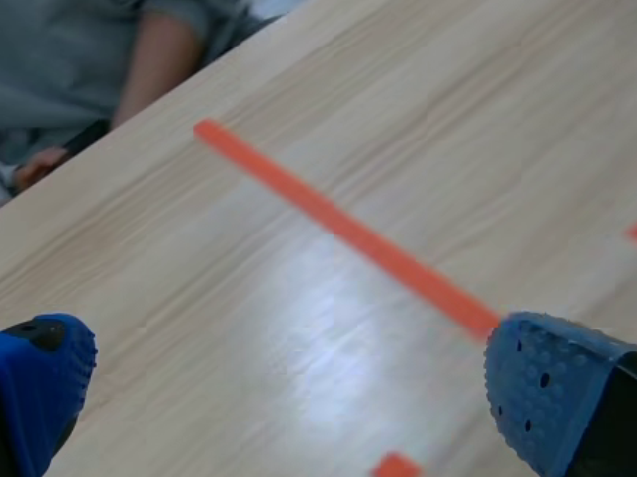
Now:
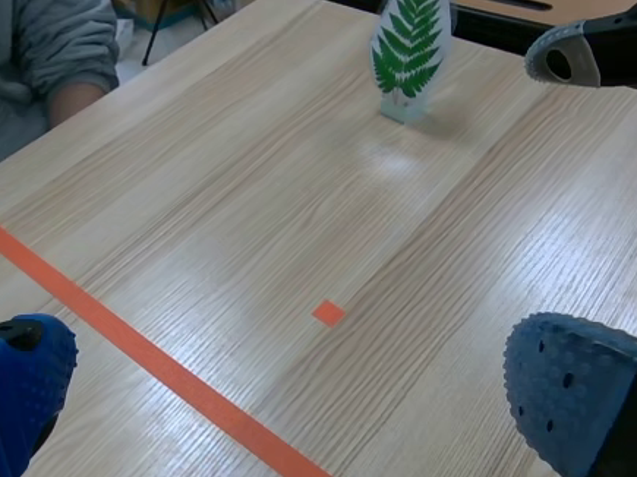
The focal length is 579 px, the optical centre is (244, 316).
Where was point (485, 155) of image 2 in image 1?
out of view
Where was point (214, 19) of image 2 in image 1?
out of view
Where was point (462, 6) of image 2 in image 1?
out of view
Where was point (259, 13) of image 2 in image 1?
out of view
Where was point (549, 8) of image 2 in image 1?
out of view
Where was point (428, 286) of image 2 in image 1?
out of view
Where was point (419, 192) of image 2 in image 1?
out of view
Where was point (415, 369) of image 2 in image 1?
out of view
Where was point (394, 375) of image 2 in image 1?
out of view
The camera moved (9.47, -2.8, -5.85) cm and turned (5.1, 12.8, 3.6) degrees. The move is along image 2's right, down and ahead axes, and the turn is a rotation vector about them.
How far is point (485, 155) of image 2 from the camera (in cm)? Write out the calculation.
Same point in image 1: out of view, so can't triangulate
Estimated depth ≈ 54.6 cm
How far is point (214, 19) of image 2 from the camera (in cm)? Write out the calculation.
Same point in image 1: out of view, so can't triangulate
Estimated depth ≈ 242.0 cm
